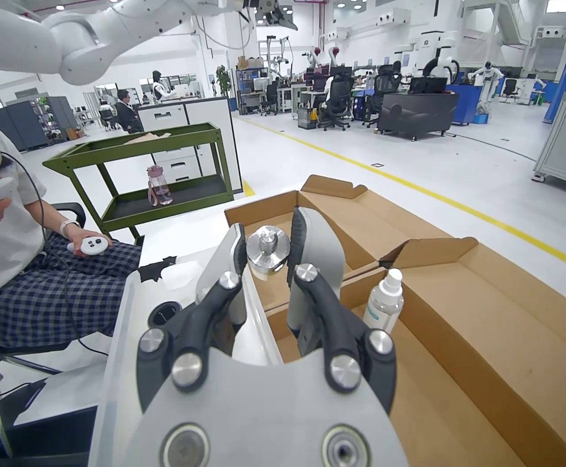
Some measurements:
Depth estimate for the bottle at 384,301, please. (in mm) About 251 mm.
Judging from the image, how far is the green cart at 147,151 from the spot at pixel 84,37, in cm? 52.9 cm
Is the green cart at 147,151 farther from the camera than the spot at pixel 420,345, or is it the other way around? The more distant is the green cart at 147,151.
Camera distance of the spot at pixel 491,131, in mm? Its depth is about 3785 mm.
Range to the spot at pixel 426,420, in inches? 9.0 in.
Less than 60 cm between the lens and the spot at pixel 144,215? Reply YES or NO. NO
